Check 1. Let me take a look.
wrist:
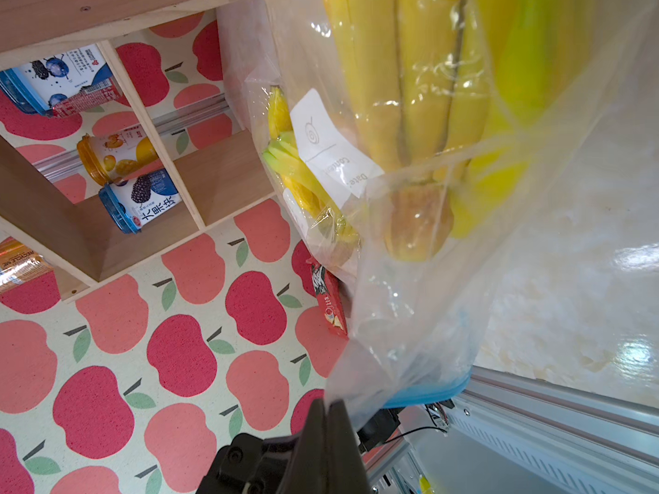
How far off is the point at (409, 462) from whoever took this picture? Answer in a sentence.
The depth is 92.6 cm.
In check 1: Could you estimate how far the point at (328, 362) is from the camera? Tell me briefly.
87.0 cm or so.
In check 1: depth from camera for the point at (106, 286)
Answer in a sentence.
I'd estimate 75.6 cm.
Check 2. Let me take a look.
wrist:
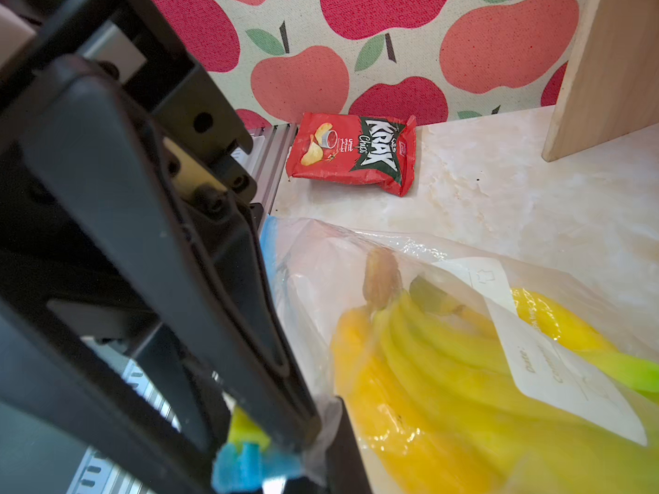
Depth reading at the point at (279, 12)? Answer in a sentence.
It's 48.3 cm away.
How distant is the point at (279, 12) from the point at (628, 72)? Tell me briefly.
About 46.2 cm.
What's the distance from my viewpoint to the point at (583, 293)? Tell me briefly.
30.9 cm.
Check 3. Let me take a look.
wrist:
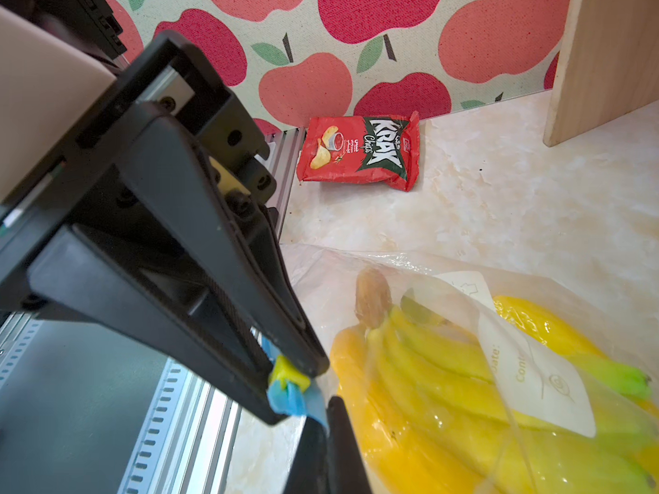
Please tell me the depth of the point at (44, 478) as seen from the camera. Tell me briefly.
Approximately 39.0 cm.
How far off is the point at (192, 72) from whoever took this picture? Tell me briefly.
10.0 cm or so.
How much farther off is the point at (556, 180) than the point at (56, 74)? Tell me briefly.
31.4 cm farther.
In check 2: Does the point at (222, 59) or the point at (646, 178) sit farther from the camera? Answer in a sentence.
The point at (222, 59) sits farther back.
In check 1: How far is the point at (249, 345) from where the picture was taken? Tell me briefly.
Around 82.1 cm.
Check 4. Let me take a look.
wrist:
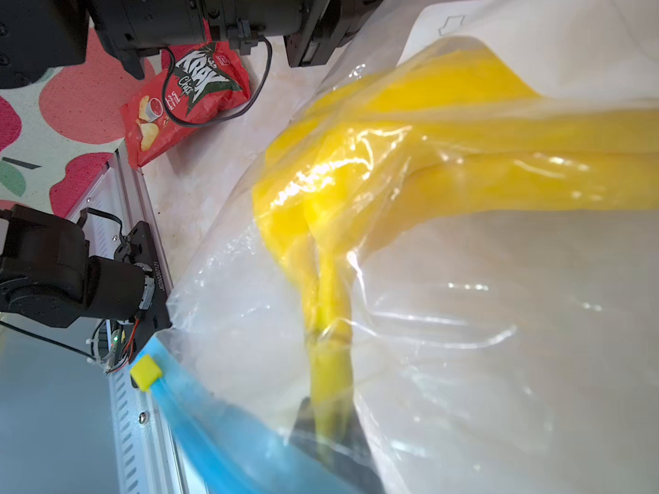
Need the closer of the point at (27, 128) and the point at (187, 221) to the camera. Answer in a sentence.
The point at (187, 221) is nearer the lens.
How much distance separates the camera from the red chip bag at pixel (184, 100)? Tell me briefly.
Approximately 40.0 cm.
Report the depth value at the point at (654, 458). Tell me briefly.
14.8 cm from the camera.
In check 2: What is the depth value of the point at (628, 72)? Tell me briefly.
Looks like 34.7 cm.
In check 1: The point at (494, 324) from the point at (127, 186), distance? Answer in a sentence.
I get 60.4 cm.
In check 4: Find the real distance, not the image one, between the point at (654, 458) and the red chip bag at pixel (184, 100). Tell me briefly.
Roughly 50.2 cm in a straight line.
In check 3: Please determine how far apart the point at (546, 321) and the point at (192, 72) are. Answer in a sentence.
My estimate is 31.6 cm.
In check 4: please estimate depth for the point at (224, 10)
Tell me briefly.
14.3 cm from the camera.
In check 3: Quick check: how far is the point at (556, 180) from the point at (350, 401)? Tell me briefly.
About 35.8 cm.
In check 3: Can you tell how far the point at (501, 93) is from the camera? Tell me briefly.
56.6 cm, roughly.
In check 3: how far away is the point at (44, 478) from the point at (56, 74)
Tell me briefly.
Looks like 52.6 cm.
